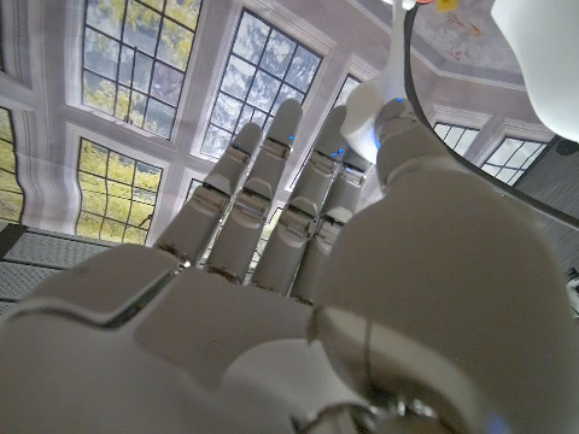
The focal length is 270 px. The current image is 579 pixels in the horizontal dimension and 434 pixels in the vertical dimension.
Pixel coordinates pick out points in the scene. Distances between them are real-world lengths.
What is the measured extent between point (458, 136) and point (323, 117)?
15.84 inches

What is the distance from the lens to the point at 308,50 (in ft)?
1.741

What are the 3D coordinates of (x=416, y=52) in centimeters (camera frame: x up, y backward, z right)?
(32.3, -59.4, 26.9)

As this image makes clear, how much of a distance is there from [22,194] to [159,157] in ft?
1.157

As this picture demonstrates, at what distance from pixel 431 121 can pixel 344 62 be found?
0.938 ft

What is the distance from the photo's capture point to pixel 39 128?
0.525 metres

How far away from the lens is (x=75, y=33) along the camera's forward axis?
0.448 meters

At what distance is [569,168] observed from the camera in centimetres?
149.6

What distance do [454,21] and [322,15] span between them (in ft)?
0.974

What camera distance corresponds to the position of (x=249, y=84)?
542mm

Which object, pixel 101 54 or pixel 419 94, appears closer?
pixel 101 54

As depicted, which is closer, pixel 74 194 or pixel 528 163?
pixel 74 194

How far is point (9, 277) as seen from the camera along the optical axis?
114.6 centimetres

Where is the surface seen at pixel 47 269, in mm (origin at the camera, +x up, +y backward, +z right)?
(-233, -1227, -1157)

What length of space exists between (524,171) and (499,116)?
0.227m

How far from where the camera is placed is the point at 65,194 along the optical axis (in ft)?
2.062

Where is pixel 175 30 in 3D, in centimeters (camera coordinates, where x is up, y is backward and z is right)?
(30.1, -47.1, -20.0)

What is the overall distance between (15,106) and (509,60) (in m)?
1.068

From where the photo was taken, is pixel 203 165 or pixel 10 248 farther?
pixel 10 248

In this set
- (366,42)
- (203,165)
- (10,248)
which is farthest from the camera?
(10,248)

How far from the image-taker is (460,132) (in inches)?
29.15

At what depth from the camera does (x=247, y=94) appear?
1.811 feet

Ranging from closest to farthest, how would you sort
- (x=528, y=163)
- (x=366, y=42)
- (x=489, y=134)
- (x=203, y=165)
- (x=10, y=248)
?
(x=366, y=42), (x=203, y=165), (x=489, y=134), (x=528, y=163), (x=10, y=248)
